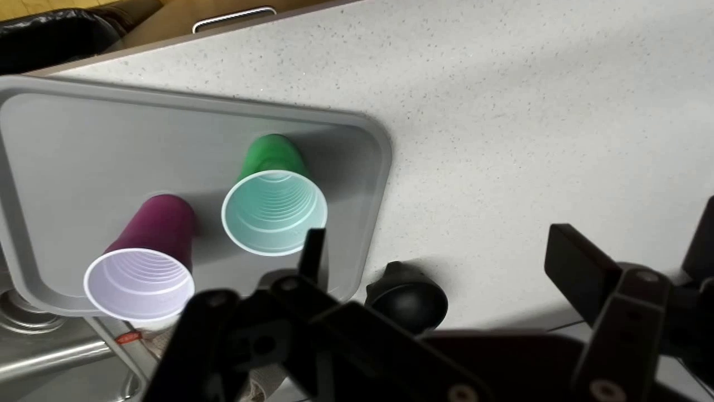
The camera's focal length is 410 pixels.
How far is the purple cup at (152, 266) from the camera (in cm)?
40.4
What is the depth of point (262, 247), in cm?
38.7
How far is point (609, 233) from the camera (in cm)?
64.5
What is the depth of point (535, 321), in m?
0.737
